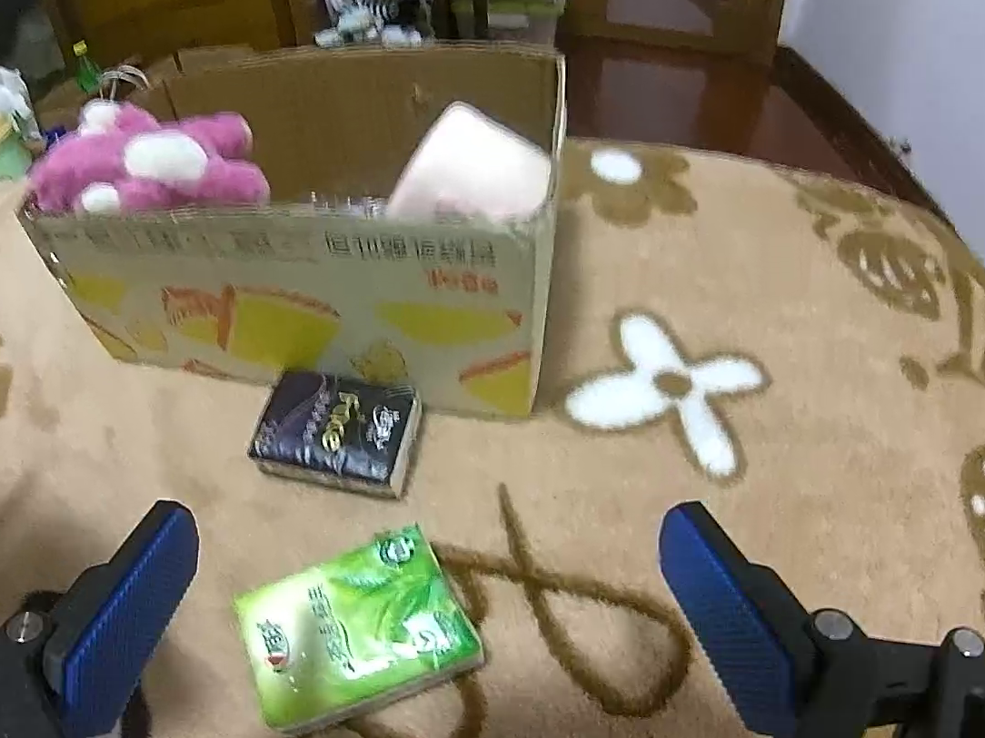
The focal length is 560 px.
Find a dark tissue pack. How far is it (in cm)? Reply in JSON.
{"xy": [335, 434], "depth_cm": 22.4}
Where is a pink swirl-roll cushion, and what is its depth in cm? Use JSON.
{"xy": [469, 165], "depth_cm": 19.3}
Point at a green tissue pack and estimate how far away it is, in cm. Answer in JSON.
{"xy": [359, 628], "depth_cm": 16.1}
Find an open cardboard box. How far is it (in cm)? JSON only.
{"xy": [340, 299], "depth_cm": 20.5}
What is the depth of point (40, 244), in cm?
21.9
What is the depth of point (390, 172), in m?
0.323
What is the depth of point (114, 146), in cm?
21.5
